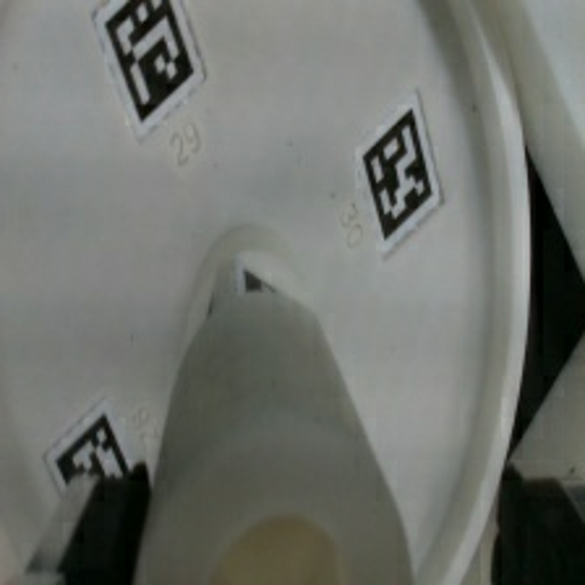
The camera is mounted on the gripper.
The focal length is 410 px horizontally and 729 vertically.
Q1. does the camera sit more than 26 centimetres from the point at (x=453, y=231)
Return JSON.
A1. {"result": false}

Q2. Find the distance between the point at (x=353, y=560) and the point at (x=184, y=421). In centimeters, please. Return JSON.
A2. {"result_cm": 3.0}

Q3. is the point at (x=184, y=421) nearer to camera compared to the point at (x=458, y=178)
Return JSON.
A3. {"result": true}

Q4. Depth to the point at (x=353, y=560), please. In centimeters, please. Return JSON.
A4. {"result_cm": 6.2}

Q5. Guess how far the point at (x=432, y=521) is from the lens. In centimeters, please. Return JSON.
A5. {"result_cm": 17.2}

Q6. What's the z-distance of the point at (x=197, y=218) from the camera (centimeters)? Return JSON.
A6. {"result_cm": 14.2}

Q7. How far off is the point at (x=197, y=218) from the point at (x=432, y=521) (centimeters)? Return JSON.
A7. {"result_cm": 11.7}

